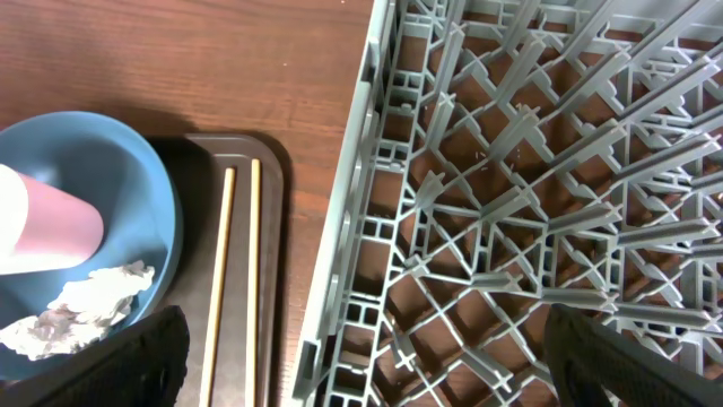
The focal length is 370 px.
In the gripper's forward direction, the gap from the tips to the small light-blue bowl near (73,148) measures 23.3 cm.
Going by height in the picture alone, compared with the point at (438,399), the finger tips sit higher.
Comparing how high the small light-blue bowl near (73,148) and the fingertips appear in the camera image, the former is higher.
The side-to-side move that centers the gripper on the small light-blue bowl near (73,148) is 24.9 cm to the left.
